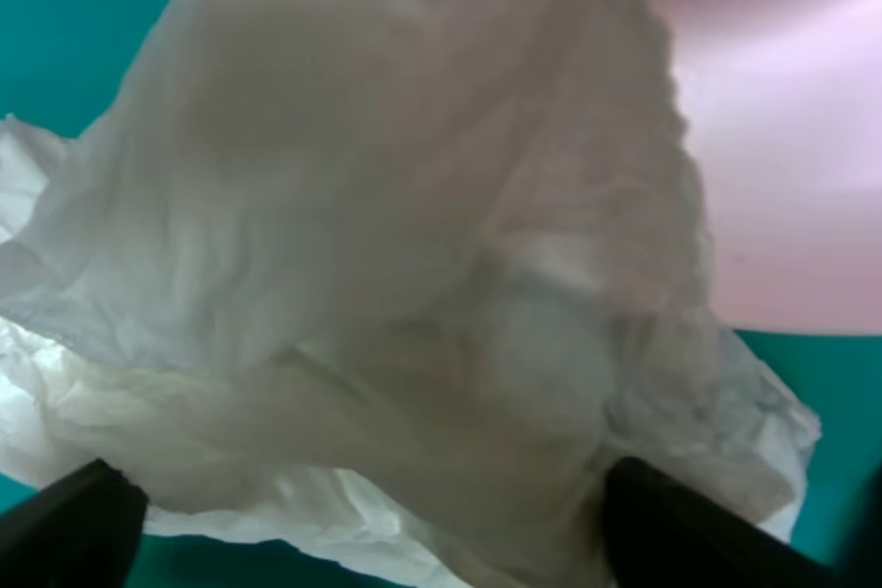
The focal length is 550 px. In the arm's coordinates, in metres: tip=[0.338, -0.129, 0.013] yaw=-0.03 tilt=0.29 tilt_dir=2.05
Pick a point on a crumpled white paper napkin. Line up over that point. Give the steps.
Crumpled white paper napkin: pixel (341, 271)
Spot straight below the gripper: (373, 480)
Offset right in the image ~ -0.005 m
Offset up in the image ~ 0.037 m
Image right, in the arm's axes = (cos(yaw), sin(yaw)) = (cos(-0.03), sin(-0.03)) = (1.000, -0.030)
Image up, in the arm's axes = (-sin(yaw), cos(yaw)) = (0.030, 1.000)
Move = offset right * image right + offset up * image up = -0.005 * (1.000, -0.030) + 0.037 * (0.030, 1.000) = (-0.004, 0.037) m
Goal = tip + move = (0.338, -0.129) + (-0.004, 0.037) = (0.334, -0.092) m
Distance to move = sqrt((-0.004)**2 + 0.037**2) = 0.037 m
Lined up to begin with (within 0.02 m)? 0.037 >= 0.02, so no
